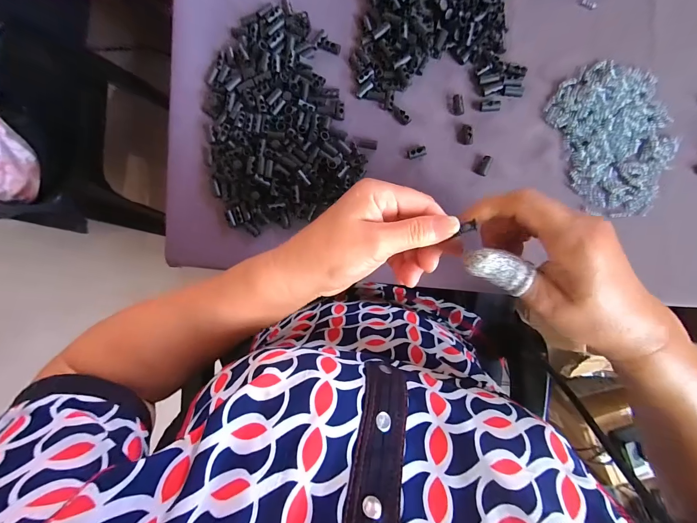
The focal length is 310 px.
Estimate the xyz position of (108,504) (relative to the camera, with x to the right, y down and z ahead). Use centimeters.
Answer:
(-10.5, 10.6, 13.6)

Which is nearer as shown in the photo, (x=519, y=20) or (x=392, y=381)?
(x=392, y=381)

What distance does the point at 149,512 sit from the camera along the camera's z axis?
0.479 feet

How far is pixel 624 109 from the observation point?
0.287m

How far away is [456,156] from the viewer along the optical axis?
31.1 centimetres

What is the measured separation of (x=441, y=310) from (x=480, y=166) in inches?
7.08

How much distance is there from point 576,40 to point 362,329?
0.342 meters

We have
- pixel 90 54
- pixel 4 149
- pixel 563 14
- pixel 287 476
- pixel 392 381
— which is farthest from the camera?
pixel 90 54

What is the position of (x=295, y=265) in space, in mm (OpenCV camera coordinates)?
(-35, 2, 204)

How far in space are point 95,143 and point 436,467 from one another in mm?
806

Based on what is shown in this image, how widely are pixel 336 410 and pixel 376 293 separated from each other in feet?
0.727

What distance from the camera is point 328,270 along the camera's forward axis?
7.94 inches

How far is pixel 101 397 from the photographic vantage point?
0.216 metres

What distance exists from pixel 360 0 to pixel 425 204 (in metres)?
0.244

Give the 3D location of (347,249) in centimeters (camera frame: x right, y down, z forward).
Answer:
(0.0, -0.8, 19.7)

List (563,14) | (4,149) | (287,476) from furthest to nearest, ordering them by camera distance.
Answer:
1. (4,149)
2. (563,14)
3. (287,476)

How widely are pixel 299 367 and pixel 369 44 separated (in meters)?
0.305

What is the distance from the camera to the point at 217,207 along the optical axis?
0.336m

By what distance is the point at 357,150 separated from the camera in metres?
0.318

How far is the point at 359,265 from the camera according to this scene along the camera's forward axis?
20.2cm

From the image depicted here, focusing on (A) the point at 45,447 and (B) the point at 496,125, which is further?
(B) the point at 496,125

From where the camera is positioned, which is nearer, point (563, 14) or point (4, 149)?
point (563, 14)

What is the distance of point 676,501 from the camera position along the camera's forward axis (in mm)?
251
